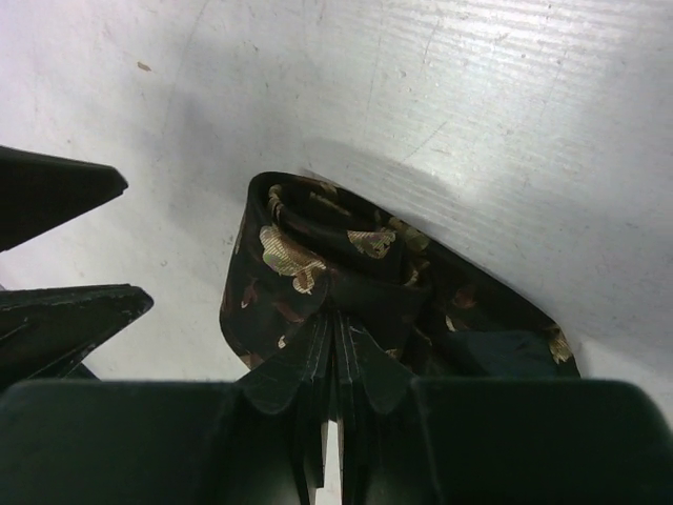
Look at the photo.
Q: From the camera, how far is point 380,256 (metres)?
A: 0.159 m
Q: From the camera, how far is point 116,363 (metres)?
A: 0.410 m
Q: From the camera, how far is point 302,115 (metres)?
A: 0.190 m
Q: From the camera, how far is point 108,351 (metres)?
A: 0.413 m
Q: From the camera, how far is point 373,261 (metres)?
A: 0.158 m
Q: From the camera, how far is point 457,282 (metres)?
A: 0.168 m
